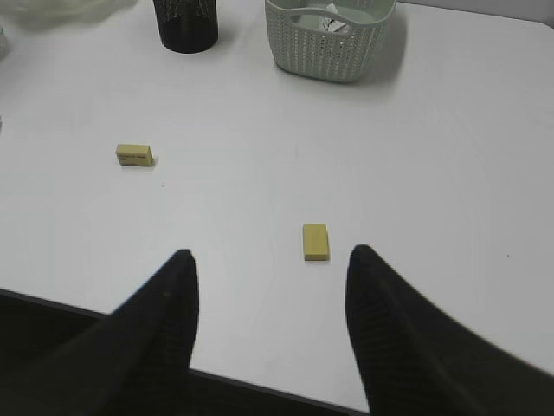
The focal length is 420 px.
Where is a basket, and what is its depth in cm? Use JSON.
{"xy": [339, 56], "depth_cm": 48.9}
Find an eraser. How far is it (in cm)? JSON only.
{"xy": [316, 238], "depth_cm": 37.5}
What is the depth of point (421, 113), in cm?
49.5
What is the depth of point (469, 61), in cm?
55.6
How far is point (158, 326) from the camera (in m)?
0.083
